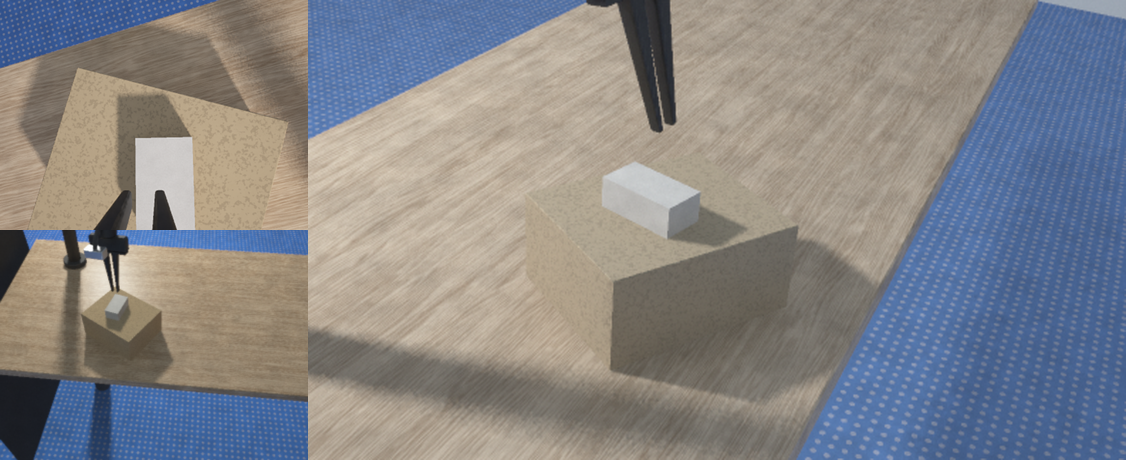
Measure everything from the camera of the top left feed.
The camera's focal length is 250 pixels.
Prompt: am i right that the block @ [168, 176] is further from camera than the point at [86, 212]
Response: No.

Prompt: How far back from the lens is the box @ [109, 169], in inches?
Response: 8.7 inches.

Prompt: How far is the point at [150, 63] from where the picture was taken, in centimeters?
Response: 32.0 centimeters.

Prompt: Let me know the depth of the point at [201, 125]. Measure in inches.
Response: 8.4 inches.

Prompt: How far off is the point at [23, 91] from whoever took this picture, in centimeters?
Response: 34.1 centimeters.

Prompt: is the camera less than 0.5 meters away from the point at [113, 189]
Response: Yes.

